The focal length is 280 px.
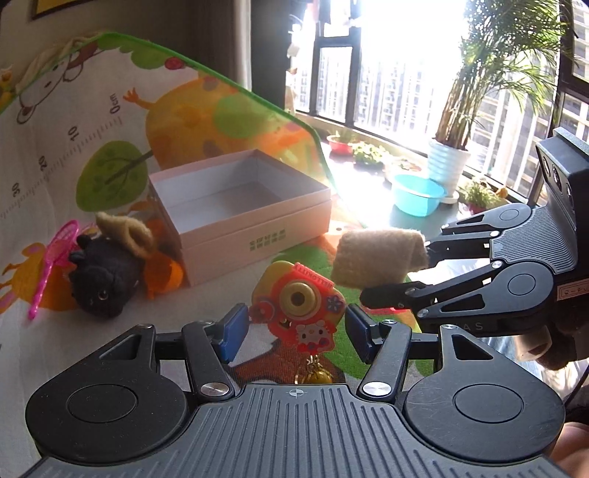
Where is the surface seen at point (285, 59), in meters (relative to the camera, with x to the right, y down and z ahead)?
(-0.037, -0.813, 1.026)

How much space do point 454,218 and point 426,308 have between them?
1727 millimetres

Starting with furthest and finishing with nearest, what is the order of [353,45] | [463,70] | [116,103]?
1. [353,45]
2. [463,70]
3. [116,103]

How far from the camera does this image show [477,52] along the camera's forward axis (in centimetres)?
106.1

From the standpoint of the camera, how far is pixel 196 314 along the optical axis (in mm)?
256

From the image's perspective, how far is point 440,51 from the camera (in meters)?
1.668

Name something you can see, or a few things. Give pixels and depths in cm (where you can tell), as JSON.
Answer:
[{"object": "pink net", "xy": [55, 254]}, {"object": "black plush toy", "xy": [101, 274], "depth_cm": 20.7}]

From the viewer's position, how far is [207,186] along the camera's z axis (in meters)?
0.441

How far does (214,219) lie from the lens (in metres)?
0.399

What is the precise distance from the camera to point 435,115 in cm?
200.7

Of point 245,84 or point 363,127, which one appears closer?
point 245,84

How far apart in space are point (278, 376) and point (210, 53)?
1003mm

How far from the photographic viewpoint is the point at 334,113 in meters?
2.965

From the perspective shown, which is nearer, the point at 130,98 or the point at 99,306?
the point at 99,306

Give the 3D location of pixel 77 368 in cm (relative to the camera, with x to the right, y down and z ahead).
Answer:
(-6.2, 3.6, 5.4)

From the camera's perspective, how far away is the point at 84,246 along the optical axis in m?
0.230

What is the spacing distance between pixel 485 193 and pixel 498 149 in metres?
0.585

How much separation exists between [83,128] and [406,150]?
7.532 ft
